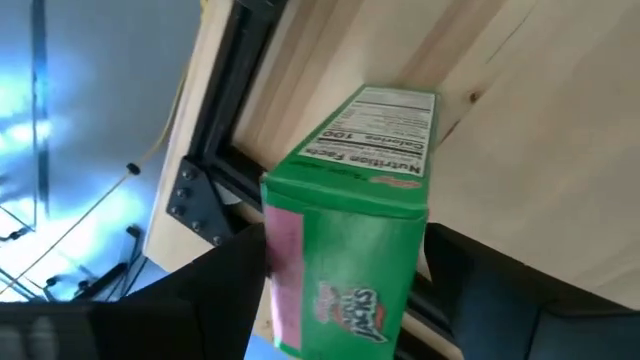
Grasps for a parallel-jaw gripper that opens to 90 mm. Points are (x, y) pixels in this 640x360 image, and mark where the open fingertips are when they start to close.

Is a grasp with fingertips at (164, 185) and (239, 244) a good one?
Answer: Yes

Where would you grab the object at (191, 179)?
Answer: [[165, 163], [237, 247]]

